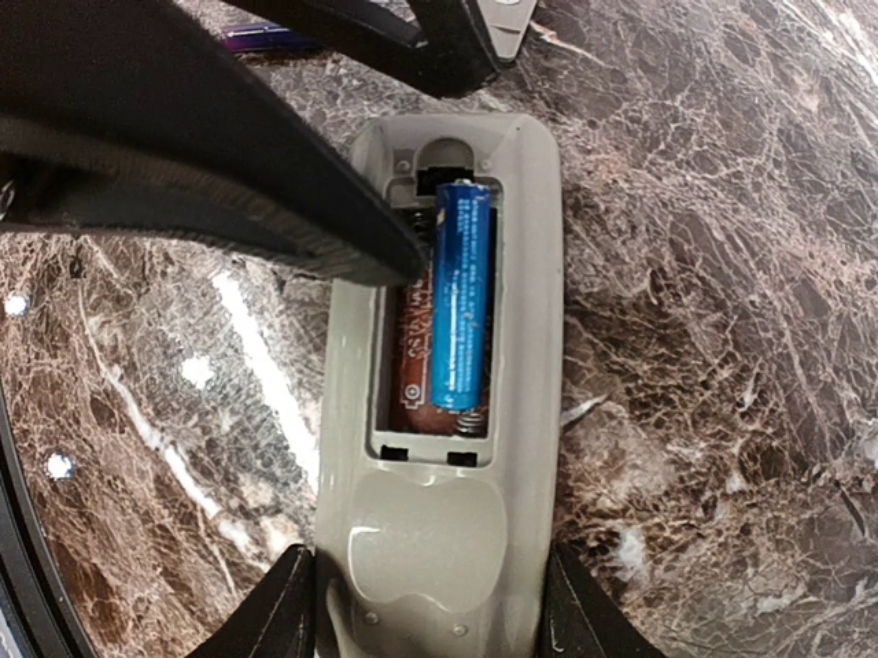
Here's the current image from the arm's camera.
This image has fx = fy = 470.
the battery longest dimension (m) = 0.043
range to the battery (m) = 0.086
